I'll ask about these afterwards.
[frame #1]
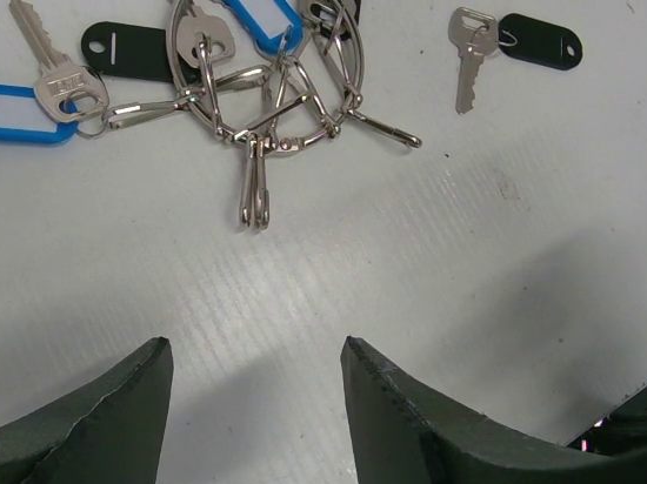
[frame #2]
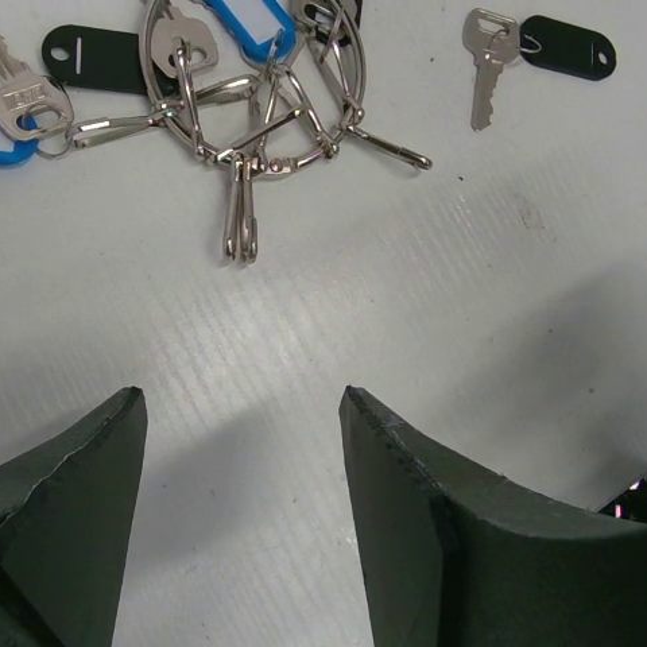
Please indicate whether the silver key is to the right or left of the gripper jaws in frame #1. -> left
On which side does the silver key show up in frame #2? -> left
